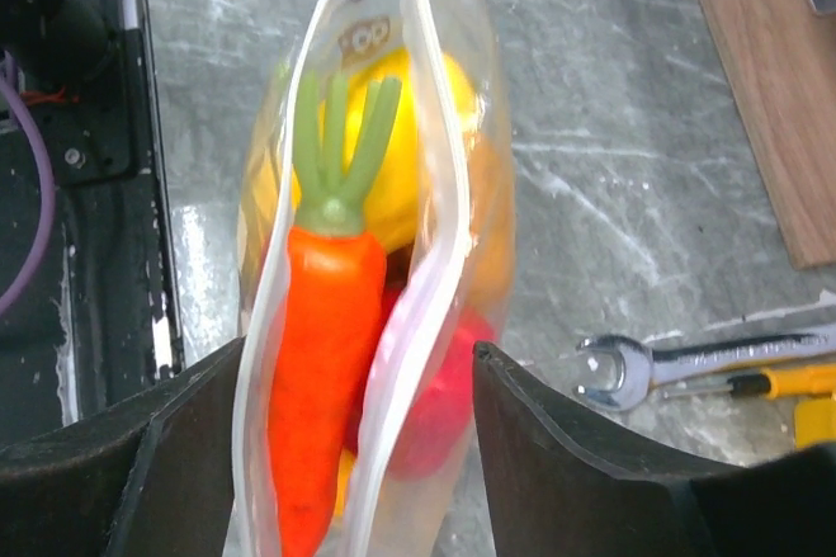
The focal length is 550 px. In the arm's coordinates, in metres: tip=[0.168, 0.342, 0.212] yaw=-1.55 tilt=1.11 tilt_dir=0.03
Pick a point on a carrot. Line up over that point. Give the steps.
Carrot: pixel (338, 256)
Where the gripper would land: (365, 359)
Offset right in the image ~ -0.007 m
Offset up in the image ~ 0.028 m
Image right, in the arm's axes = (cos(yaw), sin(yaw)) = (cos(-1.55), sin(-1.55)) = (0.021, -1.000)
Image up, in the arm's axes = (-sin(yaw), cos(yaw)) = (1.000, 0.021)
Move = offset right * image right + offset up * image up = -0.007 * (0.021, -1.000) + 0.028 * (1.000, 0.021) = (0.028, 0.008) m
Goal = tip + move = (0.168, 0.342) + (0.028, 0.008) = (0.196, 0.350) m
Distance to move = sqrt(0.028**2 + 0.008**2) = 0.029 m
Lined up before the move (within 0.02 m)? 0.029 >= 0.02, so no
